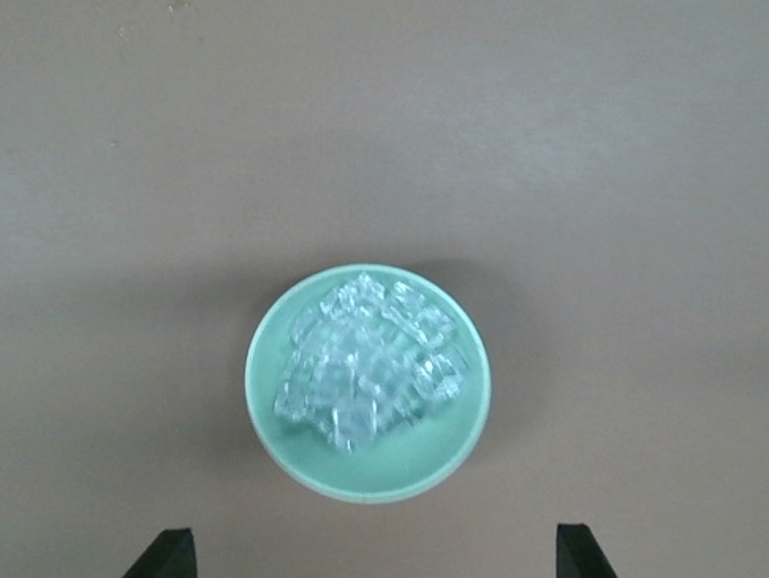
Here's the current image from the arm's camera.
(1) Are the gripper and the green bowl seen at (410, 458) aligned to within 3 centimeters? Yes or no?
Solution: no
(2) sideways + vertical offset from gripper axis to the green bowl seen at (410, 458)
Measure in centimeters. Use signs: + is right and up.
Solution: (0.9, -4.7)
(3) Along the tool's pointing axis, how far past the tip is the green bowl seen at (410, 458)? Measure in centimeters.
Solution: 19.2
